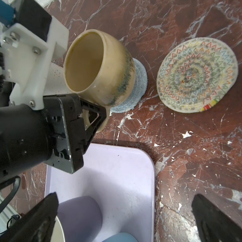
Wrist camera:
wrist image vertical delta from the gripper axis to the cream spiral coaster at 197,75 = Up: 5.4 cm.
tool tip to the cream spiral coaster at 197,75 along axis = 14.4 cm.
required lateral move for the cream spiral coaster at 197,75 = Right.
